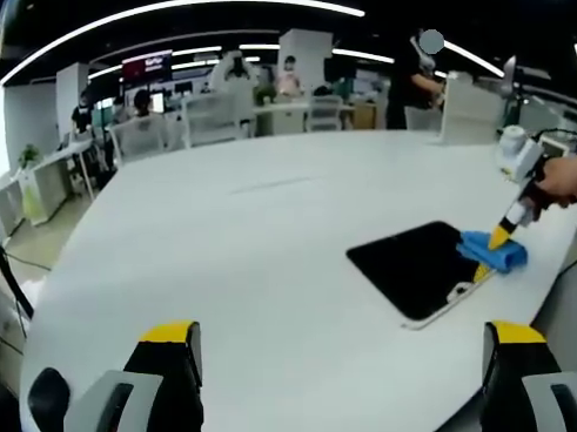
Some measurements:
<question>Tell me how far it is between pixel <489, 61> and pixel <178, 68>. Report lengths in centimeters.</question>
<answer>Roughly 653.2 cm in a straight line.</answer>
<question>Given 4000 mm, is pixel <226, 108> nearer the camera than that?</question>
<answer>yes</answer>
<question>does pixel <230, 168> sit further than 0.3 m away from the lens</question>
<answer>yes</answer>
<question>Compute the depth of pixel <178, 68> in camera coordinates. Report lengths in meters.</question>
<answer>It's roughly 3.953 m from the lens.</answer>
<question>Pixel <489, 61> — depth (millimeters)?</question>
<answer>Depth: 3270 mm.</answer>
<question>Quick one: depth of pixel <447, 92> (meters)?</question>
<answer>Pixel <447, 92> sits about 0.936 m away.</answer>
